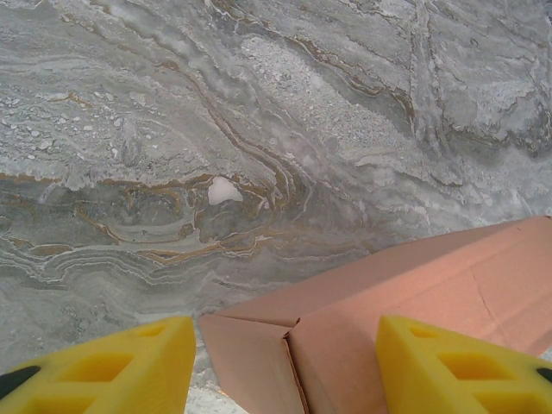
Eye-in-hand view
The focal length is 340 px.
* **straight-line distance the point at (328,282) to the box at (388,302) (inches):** 1.9
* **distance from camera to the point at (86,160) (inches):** 7.1
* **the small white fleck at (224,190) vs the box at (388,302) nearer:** box
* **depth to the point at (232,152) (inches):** 8.7
